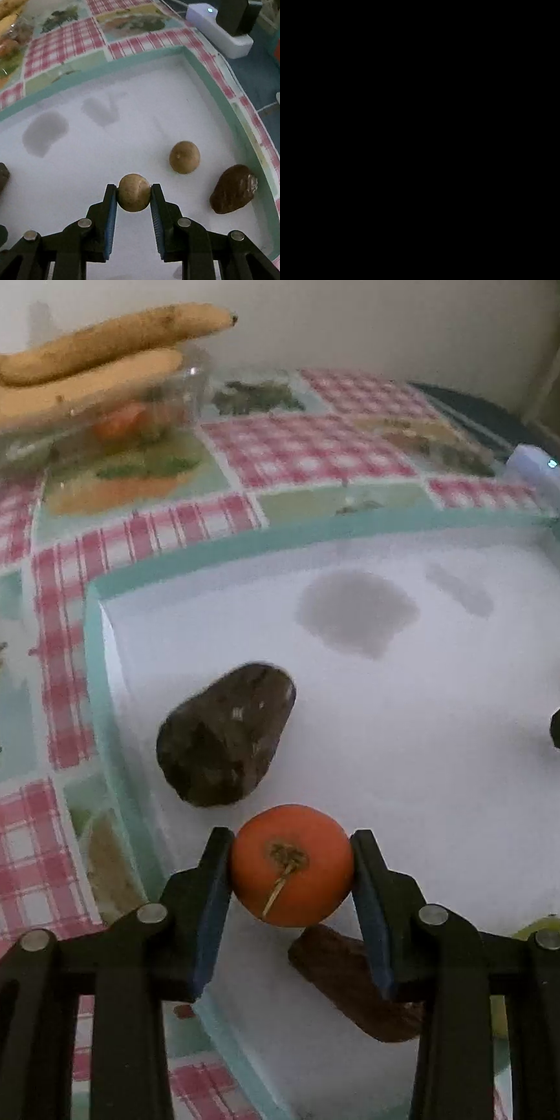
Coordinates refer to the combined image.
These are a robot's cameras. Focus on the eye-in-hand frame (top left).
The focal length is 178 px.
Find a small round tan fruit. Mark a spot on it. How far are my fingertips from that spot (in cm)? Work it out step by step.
Where the fingertips would meet: at (133, 192), depth ≈ 12.9 cm
Small round tan fruit: at (133, 196), depth ≈ 10.1 cm
Ahead = object depth - fingertip depth = 10.1 - 12.9 = -2.8 cm
Right of the fingertips ≈ 0.0 cm
Down from the fingertips ≈ -0.6 cm
Distance = √(ahead² + right² + down²) = √((-2.8)² + 0.0² + (-0.6)²) = 2.9 cm
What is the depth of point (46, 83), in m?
0.197
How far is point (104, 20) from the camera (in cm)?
24.8
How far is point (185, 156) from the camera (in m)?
0.135
